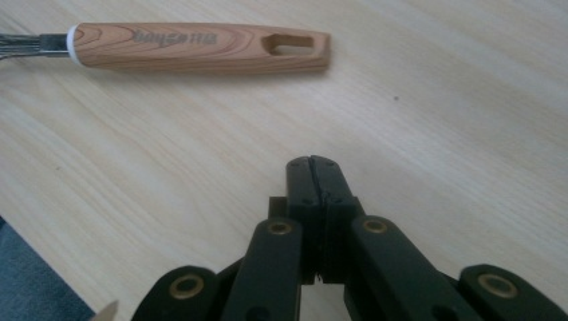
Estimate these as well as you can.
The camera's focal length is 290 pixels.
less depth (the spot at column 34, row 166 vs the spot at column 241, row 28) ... spot at column 241, row 28
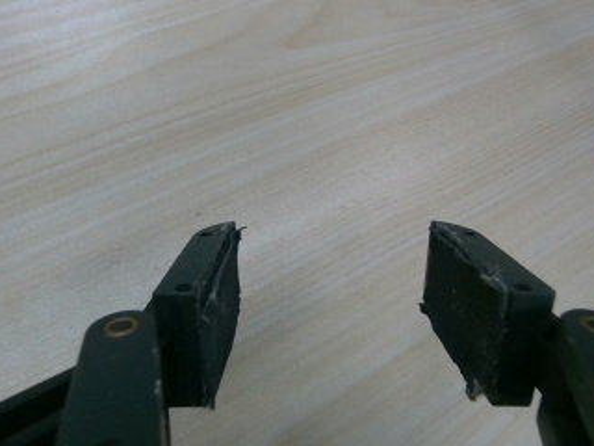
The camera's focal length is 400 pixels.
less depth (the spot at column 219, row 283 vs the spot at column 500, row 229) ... spot at column 219, row 283
